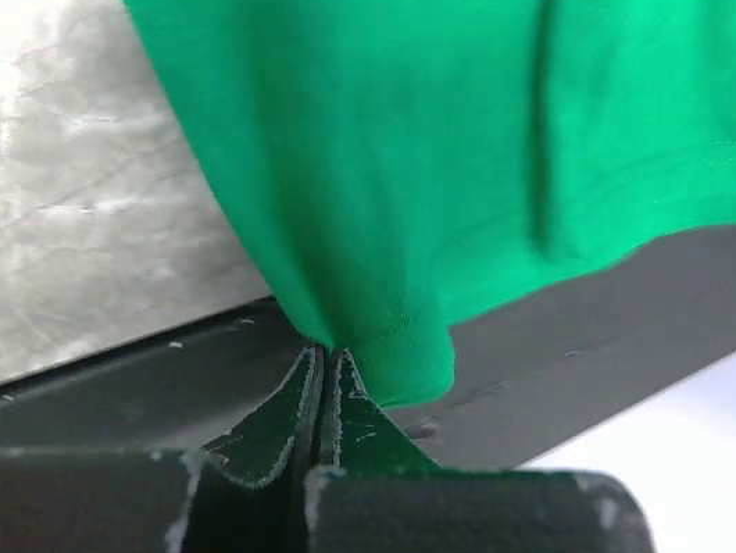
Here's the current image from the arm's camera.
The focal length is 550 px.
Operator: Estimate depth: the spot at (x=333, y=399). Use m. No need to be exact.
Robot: 0.10 metres
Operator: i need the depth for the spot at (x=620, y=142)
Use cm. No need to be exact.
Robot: 17 centimetres
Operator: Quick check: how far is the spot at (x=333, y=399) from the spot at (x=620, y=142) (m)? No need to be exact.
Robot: 0.13 metres
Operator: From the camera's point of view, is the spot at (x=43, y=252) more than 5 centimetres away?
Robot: Yep
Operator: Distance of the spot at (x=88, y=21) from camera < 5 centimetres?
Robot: Nope
